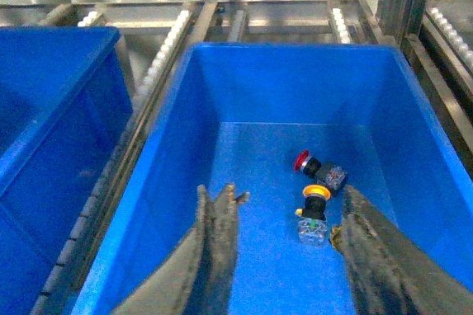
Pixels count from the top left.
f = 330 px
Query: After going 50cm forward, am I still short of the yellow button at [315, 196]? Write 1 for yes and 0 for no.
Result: 0
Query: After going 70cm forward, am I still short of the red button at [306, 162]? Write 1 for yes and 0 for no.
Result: 0
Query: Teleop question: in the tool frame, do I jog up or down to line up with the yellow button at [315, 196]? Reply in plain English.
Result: Shift down.
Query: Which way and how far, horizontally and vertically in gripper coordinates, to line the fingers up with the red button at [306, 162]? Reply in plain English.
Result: You'd move 6.2cm to the right and 24.9cm down.
